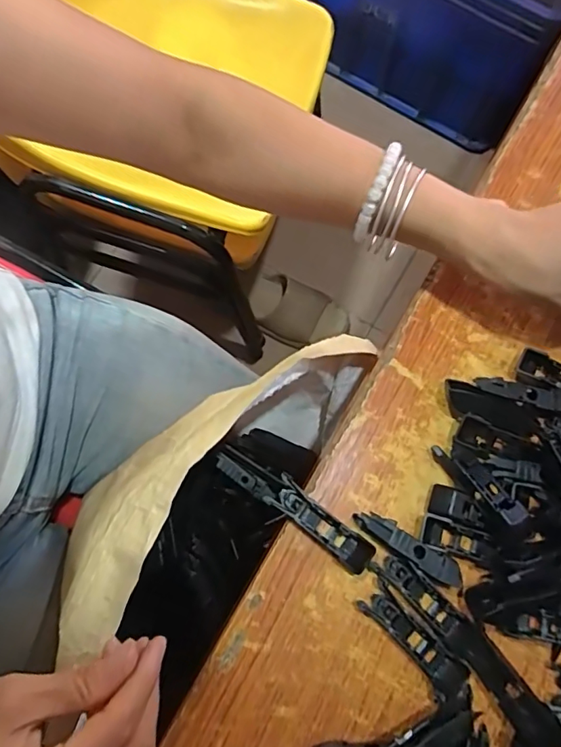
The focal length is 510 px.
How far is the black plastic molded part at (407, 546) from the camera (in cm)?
29.4
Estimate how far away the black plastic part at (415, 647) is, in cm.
28.5
